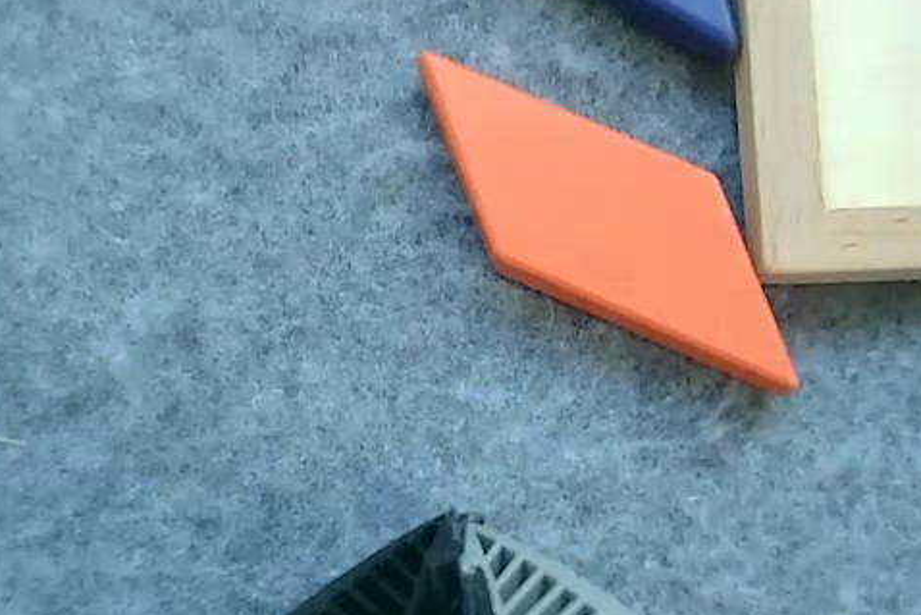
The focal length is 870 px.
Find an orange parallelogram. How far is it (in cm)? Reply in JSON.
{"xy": [607, 222], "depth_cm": 12.6}
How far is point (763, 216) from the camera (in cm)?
13.1
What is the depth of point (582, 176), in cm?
12.8
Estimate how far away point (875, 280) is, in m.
0.134
